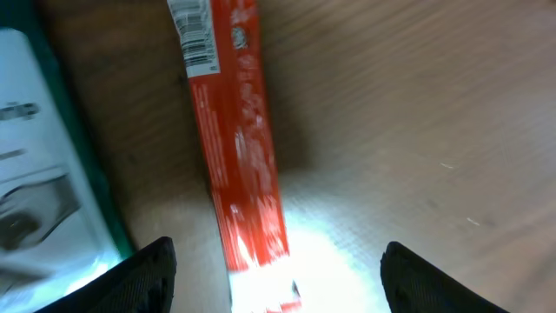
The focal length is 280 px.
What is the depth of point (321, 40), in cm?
12.3
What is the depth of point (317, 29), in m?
0.122
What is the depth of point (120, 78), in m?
0.113
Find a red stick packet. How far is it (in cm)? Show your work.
Position in the image: (217, 23)
Edges: (206, 161), (273, 147)
Span in the image = √((273 − 206)² + (161 − 147)²) = 68 px
Physical span ≈ 2.8 cm
Distance from the camera = focal length × physical span / span in the image = 280 × 2.8 / 68 = 11.5 cm
